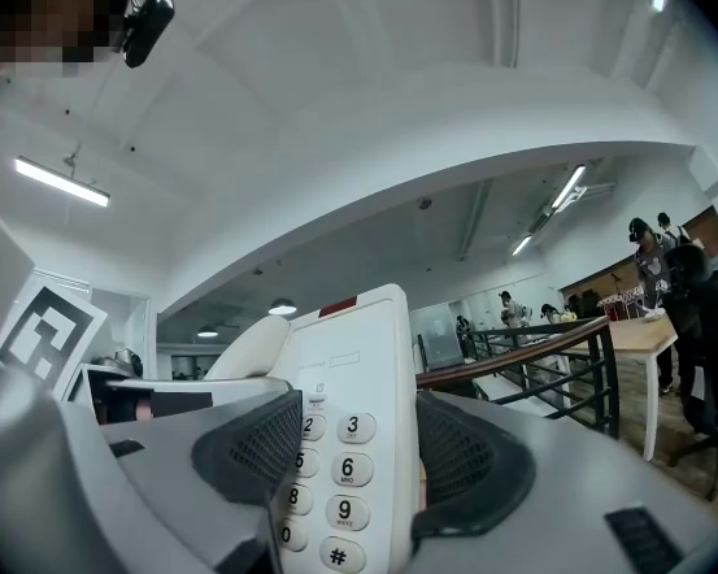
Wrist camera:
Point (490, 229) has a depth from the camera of 428 centimetres.
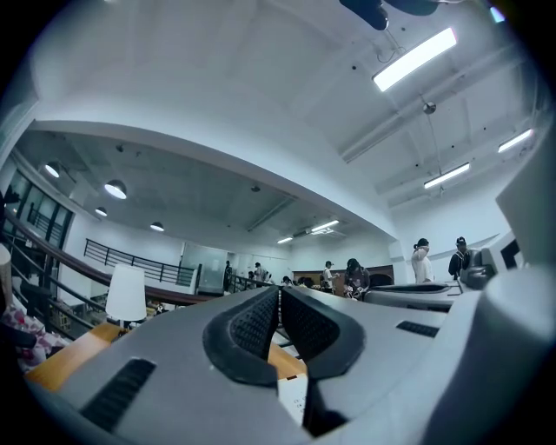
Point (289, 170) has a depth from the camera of 143 centimetres.
